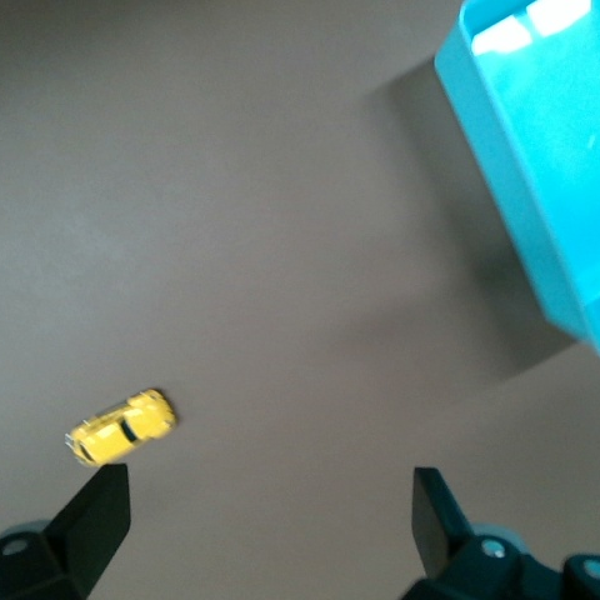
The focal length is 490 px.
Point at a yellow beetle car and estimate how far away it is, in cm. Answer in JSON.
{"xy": [111, 434], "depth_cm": 48.0}
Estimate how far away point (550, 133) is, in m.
0.486
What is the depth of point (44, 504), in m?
0.524
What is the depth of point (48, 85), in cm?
45.5
